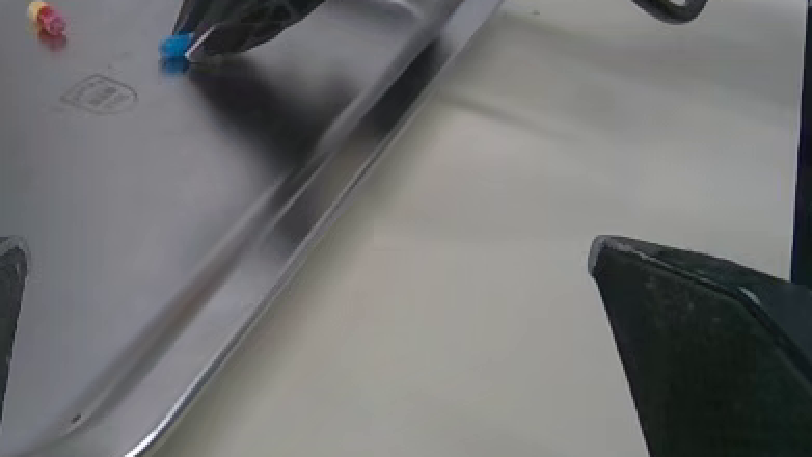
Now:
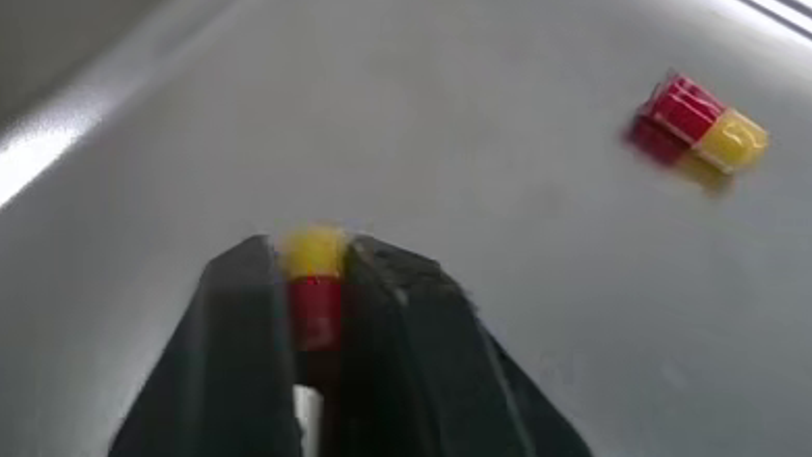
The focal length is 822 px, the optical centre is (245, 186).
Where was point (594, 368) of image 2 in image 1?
[150, 33]
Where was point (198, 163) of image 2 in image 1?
[13, 3]
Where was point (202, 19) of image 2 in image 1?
out of view
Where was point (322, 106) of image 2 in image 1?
out of view
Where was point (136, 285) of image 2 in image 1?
out of view
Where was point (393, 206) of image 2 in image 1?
[84, 8]
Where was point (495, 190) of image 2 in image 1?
[123, 3]
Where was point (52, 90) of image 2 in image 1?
out of view
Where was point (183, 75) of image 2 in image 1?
out of view
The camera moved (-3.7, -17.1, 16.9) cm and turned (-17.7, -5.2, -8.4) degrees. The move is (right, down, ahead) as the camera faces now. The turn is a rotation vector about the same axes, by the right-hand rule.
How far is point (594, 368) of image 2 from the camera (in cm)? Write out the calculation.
Same point in image 1: (150, 33)
Lens distortion: small
Without the rotation = (150, 33) rotated by (17.7, 5.2, 8.4) degrees = (265, -262)
Disparity in y = -262 - 368 = -630 px
Pixels from centre = -262 - 186 = -448 px
Depth = (focal length * move down - pixels from centre * move ahead) / disparity = (822 * (-17.1) - (-448) * 16.9) / (-630) = (-14056.2 - (-7571.2)) / (-630) = -6485 / (-630) = 10.3 cm
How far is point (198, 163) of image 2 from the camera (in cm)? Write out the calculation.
Same point in image 1: (13, 3)
Lens distortion: small
Without the rotation = (13, 3) rotated by (17.7, 5.2, 8.4) degrees = (119, -317)
Disparity in y = -317 - 163 = -480 px
Pixels from centre = -317 - 186 = -503 px
Depth = (focal length * move down - pixels from centre * move ahead) / disparity = (822 * (-17.1) - (-503) * 16.9) / (-480) = (-14056.2 - (-8500.7)) / (-480) = -5555.5 / (-480) = 11.6 cm
